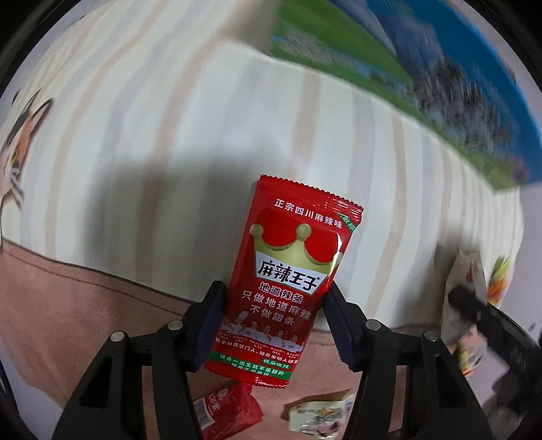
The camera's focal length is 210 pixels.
Measured from the camera, the farther of pixel column 296, row 218 and pixel column 385, row 266 is pixel column 385, row 266.
Measured from the camera, the farther of pixel column 140, row 243 and pixel column 376, row 228 is pixel column 376, row 228.
Pixel column 380, row 143 lies at roughly 11.7 centimeters from the camera.
